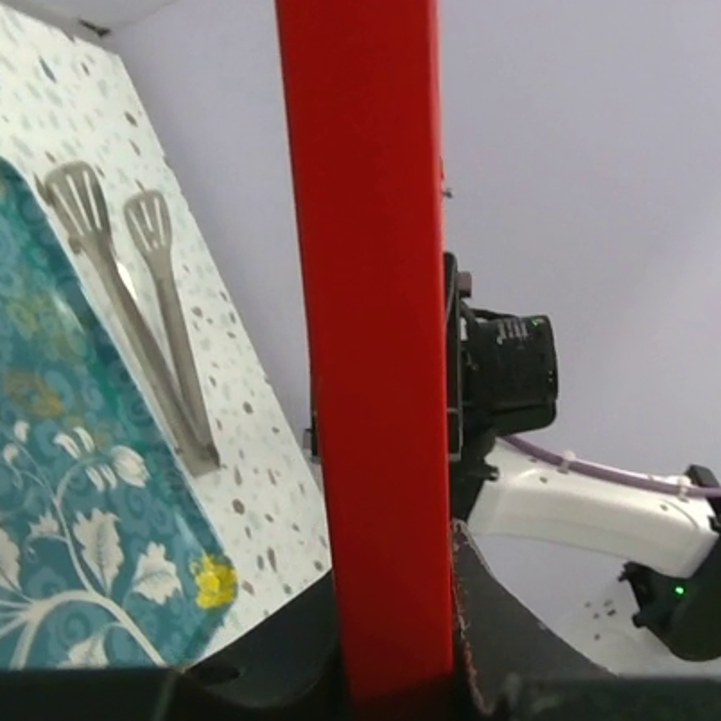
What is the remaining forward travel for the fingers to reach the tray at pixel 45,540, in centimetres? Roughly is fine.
~14 centimetres
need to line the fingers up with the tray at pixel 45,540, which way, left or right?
left
